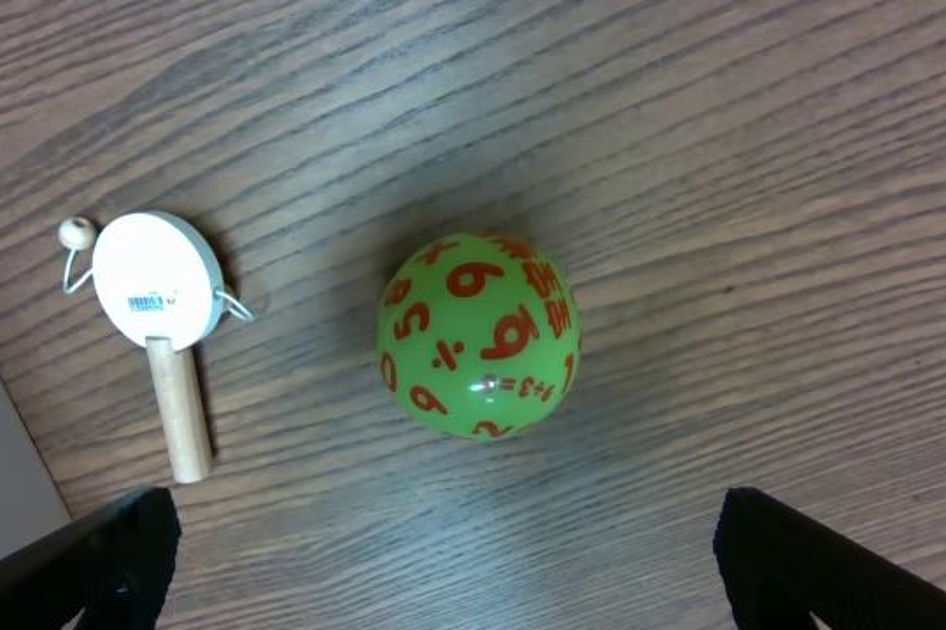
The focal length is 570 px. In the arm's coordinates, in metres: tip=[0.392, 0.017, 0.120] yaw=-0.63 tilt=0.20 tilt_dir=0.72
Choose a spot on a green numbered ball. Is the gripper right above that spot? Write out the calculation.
Green numbered ball: at (480, 315)
Spot straight below the gripper: (428, 385)
Gap right in the picture ~ 0.014 m
Gap up in the picture ~ 0.019 m
Picture right, in the arm's axes = (cos(yaw), sin(yaw)) = (cos(-0.63), sin(-0.63)) = (0.808, -0.589)
Picture up, in the arm's axes = (-sin(yaw), cos(yaw)) = (0.589, 0.808)
Move = gap right * picture right + gap up * picture up = 0.014 * (0.808, -0.589) + 0.019 * (0.589, 0.808) = (0.023, 0.007) m
New position = tip + move = (0.392, 0.017) + (0.023, 0.007) = (0.415, 0.024) m
Length of the move = sqrt(0.023**2 + 0.007**2) = 0.024 m
Lined up (within 0.02 m)? 0.024 >= 0.02, so no
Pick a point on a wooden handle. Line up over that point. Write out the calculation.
Wooden handle: at (172, 364)
Spot straight below the gripper: (428, 385)
Gap right in the picture ~ -0.092 m
Gap up in the picture ~ -0.011 m (measured in the arm's xy plane; from this camera angle, the point appears above the landing spot)
Picture right, in the arm's axes = (cos(yaw), sin(yaw)) = (cos(-0.63), sin(-0.63)) = (0.808, -0.589)
Picture up, in the arm's axes = (-sin(yaw), cos(yaw)) = (0.589, 0.808)
Move = gap right * picture right + gap up * picture up = -0.092 * (0.808, -0.589) + (-0.011) * (0.589, 0.808) = (-0.081, 0.045) m
New position = tip + move = (0.392, 0.017) + (-0.081, 0.045) = (0.311, 0.062) m
Length of the move = sqrt((-0.081)**2 + 0.045**2) = 0.093 m
Lined up to begin with (within 0.02 m)? 0.093 >= 0.02, so no
